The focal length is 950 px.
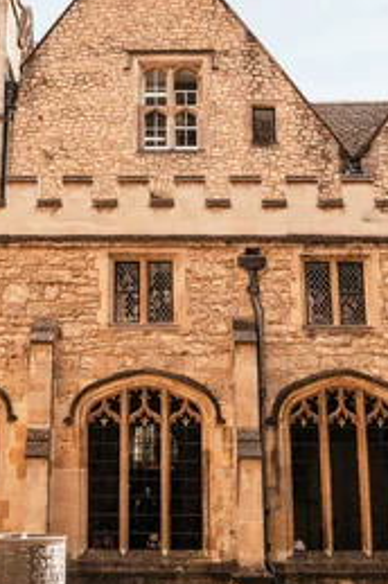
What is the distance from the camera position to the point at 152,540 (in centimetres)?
1583

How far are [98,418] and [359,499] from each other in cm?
456

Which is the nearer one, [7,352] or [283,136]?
[7,352]

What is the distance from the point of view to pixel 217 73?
21.2m

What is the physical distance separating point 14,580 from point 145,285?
286 inches

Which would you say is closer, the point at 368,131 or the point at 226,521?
the point at 226,521

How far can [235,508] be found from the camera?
51.6 feet

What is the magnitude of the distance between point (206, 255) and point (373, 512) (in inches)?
203

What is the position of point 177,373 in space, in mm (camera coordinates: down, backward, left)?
(1374, -16262, 297)

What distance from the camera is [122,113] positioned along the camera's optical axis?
819 inches

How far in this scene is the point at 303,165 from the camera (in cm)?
2070

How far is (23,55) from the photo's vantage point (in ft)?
88.8

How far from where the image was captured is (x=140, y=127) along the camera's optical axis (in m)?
21.0

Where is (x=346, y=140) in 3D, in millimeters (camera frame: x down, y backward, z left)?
(-3712, -23303, -3713)

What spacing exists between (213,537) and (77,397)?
10.5 ft

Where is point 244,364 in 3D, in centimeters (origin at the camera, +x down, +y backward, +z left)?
(119, -1599, -84)

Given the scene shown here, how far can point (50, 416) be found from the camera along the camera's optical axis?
15.8m

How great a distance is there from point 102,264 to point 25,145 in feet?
16.9

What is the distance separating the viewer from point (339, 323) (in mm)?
16755

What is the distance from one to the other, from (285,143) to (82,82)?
472cm

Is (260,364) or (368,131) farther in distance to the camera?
(368,131)
